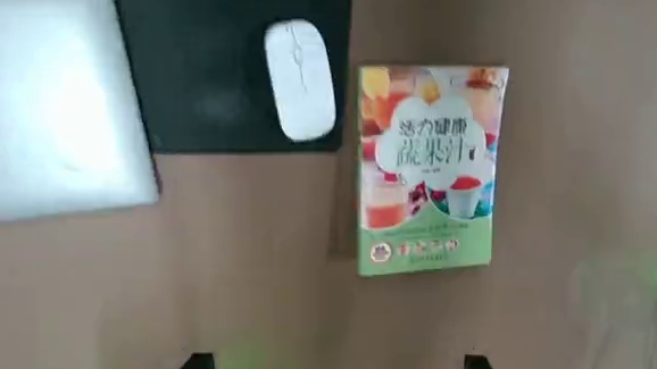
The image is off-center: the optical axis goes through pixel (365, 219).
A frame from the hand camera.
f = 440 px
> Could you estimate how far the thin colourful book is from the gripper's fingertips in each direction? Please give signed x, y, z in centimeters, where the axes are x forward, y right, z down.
(33.8, 7.8, -16.5)
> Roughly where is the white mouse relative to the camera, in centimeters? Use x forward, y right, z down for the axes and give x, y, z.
(41.2, -6.4, -15.4)
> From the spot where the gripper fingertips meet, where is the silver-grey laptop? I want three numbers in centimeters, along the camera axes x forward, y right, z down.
(24.4, -25.8, -11.6)
